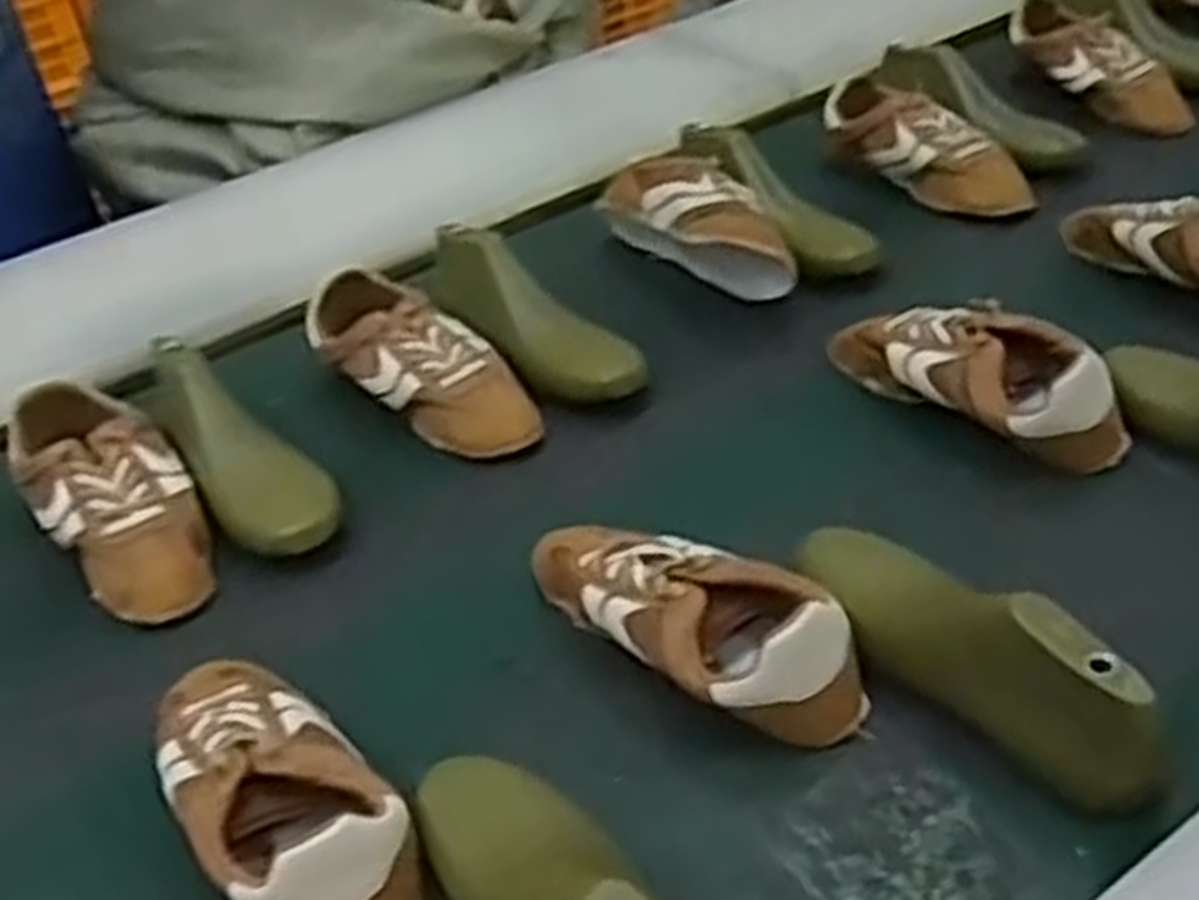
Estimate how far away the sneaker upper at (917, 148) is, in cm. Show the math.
Edges: (830, 93), (1030, 214)
Actual size ≈ 22.0 cm
Size in pixels = √((1030 − 830)² + (214 − 93)²) = 234 px
Focal length ≈ 1340 px
Distance from the camera = focal length × actual size / size in pixels = 1340 × 22.0 / 234 = 126.0 cm
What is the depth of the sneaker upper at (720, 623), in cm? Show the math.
Edges: (537, 542), (869, 708)
Actual size ≈ 21.9 cm
Size in pixels = √((869 − 537)² + (708 − 542)²) = 371 px
Distance from the camera = focal length × actual size / size in pixels = 1340 × 21.9 / 371 = 79.1 cm
